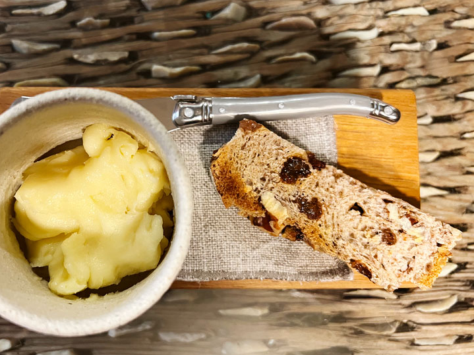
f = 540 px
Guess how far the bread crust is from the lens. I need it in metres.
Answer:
0.233 m
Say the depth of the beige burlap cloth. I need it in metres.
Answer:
0.254 m
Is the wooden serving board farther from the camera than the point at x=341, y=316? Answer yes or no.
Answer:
No
